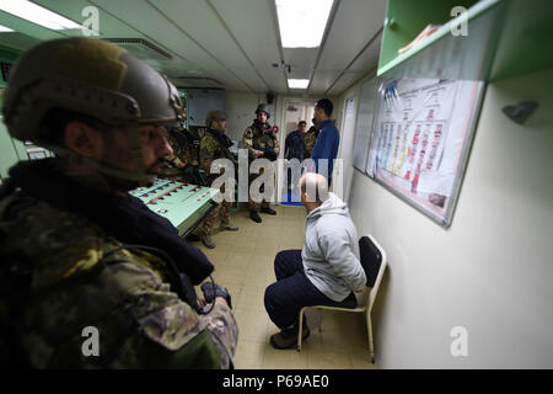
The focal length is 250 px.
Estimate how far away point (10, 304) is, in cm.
70.1
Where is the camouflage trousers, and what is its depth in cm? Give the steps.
Location: (261, 190)
Opposite edges: (254, 174), (258, 211)
Span in pixels = √((258 - 254)² + (211 - 174)²) = 37 px
True span ≈ 57.8 cm
Depth = focal length × true span / span in pixels = 250 × 57.8 / 37 = 390.5 cm
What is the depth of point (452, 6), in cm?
97.3
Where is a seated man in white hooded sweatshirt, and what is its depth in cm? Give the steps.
Location: (316, 264)
Opposite edges: (289, 347), (337, 196)
Span in pixels = √((337 - 289)² + (347 - 196)²) = 158 px
True span ≈ 103.2 cm
Depth = focal length × true span / span in pixels = 250 × 103.2 / 158 = 163.3 cm
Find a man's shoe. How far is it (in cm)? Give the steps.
Location: (288, 337)
Opposite edges: (270, 344), (310, 331)
Span in pixels = √((310 - 270)² + (344 - 331)²) = 42 px
True span ≈ 28.8 cm
Depth = focal length × true span / span in pixels = 250 × 28.8 / 42 = 171.4 cm
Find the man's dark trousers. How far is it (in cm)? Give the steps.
Location: (295, 291)
Opposite edges: (274, 272), (354, 307)
Span in pixels = √((354 - 274)² + (307 - 272)²) = 87 px
True span ≈ 57.6 cm
Depth = focal length × true span / span in pixels = 250 × 57.6 / 87 = 165.5 cm
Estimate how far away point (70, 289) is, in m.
0.717
